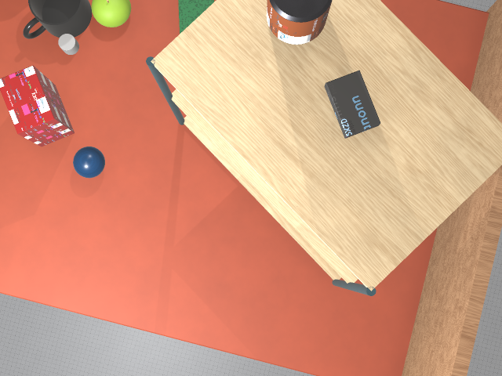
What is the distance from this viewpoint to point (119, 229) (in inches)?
61.16

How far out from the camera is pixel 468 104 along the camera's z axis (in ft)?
3.58

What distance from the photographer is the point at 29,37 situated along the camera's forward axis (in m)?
1.54

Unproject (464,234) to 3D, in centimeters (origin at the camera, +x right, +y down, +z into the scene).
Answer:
(31.9, 7.0, 132.9)

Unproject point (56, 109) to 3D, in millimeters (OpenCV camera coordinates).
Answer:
(-322, -131, 1474)

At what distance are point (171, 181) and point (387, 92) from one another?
0.57 m

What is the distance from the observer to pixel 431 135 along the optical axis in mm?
1087

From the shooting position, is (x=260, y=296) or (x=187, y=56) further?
(x=260, y=296)

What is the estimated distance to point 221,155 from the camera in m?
1.55

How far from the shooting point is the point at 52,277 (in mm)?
1547

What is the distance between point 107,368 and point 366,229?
1475mm

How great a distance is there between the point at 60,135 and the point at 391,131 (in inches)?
26.49

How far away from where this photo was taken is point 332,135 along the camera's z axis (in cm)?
108.7

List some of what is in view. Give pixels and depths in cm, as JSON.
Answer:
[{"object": "cylinder", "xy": [68, 44], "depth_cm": 154.5}]

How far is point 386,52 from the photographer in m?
1.09

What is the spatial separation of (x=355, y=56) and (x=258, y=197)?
49.6 centimetres

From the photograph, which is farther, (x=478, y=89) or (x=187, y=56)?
(x=478, y=89)

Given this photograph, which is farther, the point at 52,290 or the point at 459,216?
the point at 52,290
